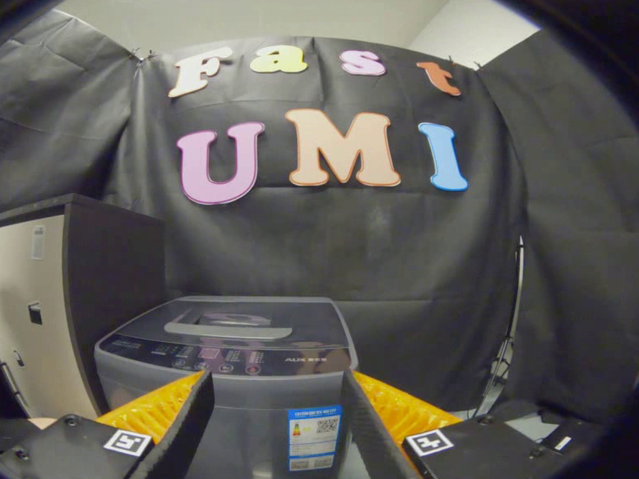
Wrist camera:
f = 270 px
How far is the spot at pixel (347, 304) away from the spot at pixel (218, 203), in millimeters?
Around 501mm, point to point.
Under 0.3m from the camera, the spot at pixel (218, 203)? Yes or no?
no
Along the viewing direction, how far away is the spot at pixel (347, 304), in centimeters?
That's 73.4cm.
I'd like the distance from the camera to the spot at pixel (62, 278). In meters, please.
It's 0.216m away.
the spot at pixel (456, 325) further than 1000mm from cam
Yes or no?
no
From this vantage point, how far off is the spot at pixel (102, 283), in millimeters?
Somewhere near 294mm.
